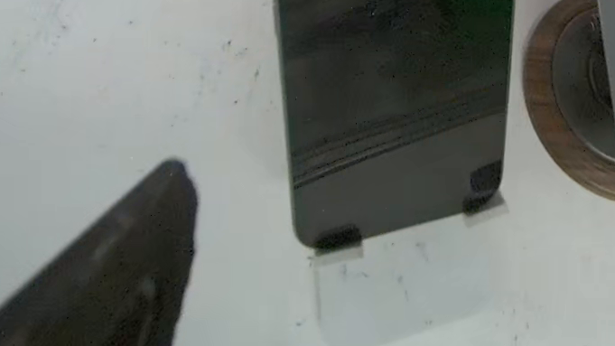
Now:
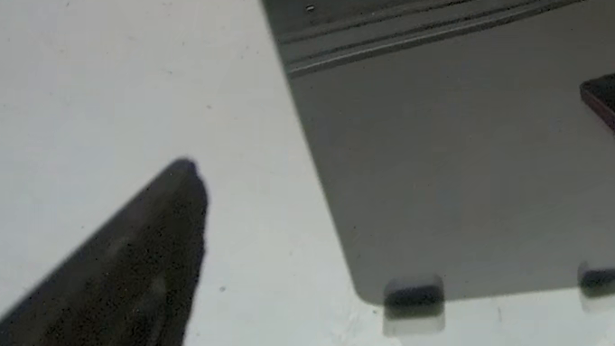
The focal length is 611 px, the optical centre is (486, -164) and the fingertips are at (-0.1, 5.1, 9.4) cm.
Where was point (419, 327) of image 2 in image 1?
[344, 255]
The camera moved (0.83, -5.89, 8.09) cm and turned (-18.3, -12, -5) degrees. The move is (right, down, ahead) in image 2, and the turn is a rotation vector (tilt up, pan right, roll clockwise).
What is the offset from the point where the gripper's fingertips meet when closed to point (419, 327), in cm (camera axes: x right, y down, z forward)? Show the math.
Same point in image 1: (344, 255)
Lens distortion: small
Corrected for the turn = (344, 255) rotated by (18.3, 12, 5) degrees = (463, 0)
Shift in y = 0 - 327 = -327 px
Pixels from centre = 0 - (-164) = 164 px
Depth = (focal length * move down - pixels from centre * move ahead) / shift = (611 * (-5.89) - 164 * 8.09) / (-327) = (-3598.79 - 1326.76) / (-327) = -4925.55 / (-327) = 15.1 cm
Right of the camera ~ -1.7 cm
Down from the camera ~ 11.4 cm
Offset = (right, down, depth) - fingertips = (-1.7, 11.4, 15.1) - (-0.1, 5.1, 9.4) = (-1.6, 6.3, 5.7) cm
If I closed now, would that point be between the fingertips? no
